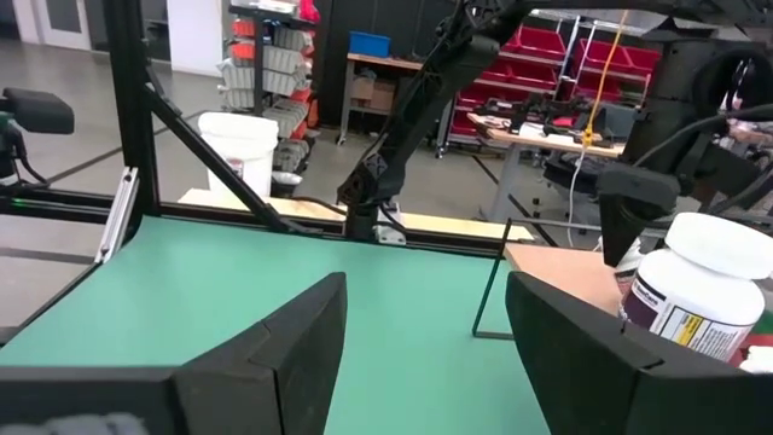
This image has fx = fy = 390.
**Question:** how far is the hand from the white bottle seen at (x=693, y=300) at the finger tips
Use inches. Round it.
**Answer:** 8 inches

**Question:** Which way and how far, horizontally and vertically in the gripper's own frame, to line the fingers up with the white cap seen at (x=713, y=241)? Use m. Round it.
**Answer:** 0.17 metres to the right, then 0.03 metres down

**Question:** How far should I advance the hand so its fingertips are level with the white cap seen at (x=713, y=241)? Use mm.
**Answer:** 105 millimetres

